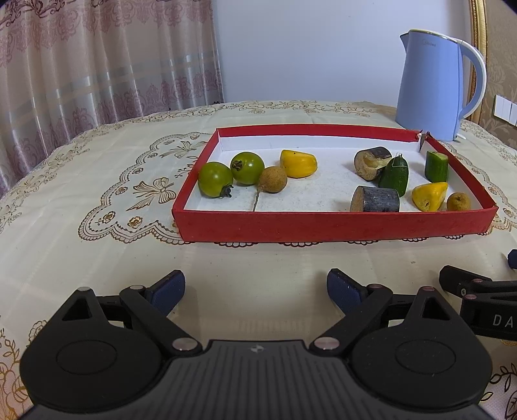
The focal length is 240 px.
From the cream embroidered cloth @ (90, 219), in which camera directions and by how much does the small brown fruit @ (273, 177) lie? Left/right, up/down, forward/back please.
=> right 209 mm, up 41 mm, back 5 mm
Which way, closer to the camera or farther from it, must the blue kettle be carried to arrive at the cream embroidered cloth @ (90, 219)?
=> closer
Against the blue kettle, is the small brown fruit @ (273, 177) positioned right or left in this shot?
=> left
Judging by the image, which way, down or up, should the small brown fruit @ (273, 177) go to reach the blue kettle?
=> up
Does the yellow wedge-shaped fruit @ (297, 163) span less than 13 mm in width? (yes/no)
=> no
